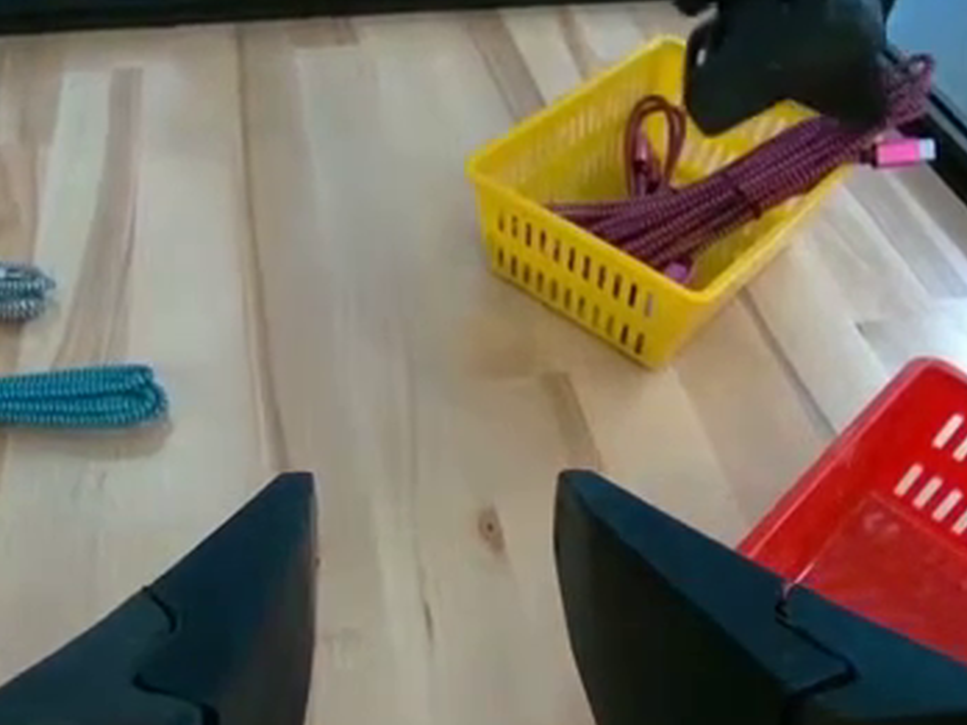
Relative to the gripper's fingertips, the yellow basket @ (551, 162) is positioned three inches to the right, zero inches up and twelve inches forward.
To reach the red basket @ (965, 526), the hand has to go right.
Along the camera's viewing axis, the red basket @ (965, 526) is twelve inches out.
